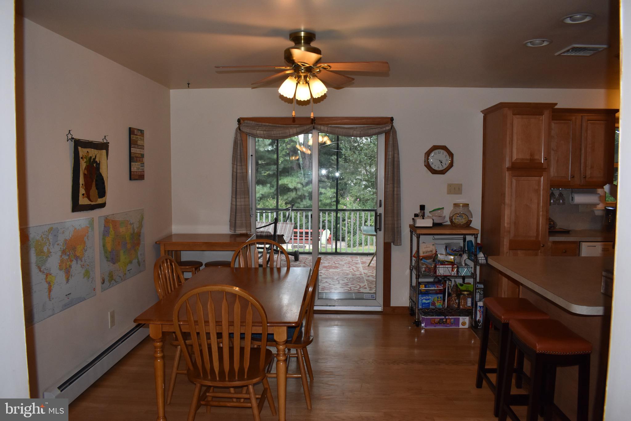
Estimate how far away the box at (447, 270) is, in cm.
483.4
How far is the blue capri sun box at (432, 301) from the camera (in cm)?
482.8
